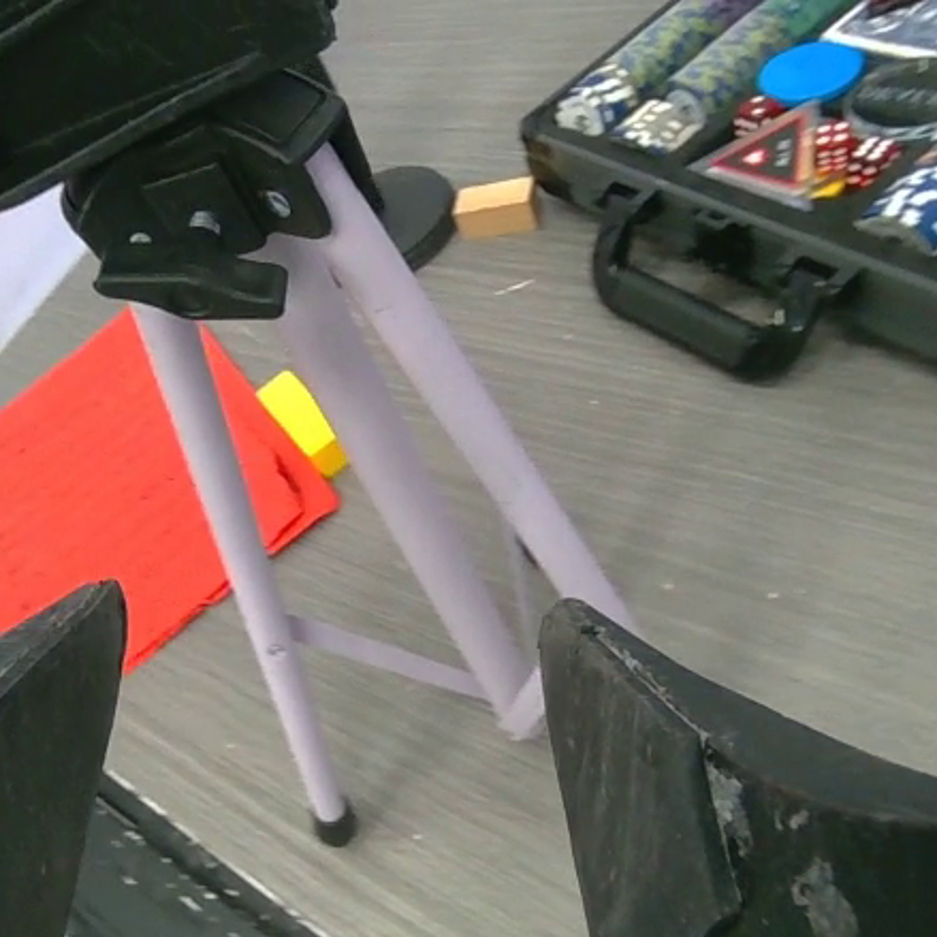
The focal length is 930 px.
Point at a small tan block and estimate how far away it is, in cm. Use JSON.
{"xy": [496, 208], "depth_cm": 59.4}
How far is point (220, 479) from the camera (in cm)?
23.9
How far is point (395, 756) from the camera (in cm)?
43.7
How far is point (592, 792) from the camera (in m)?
0.119
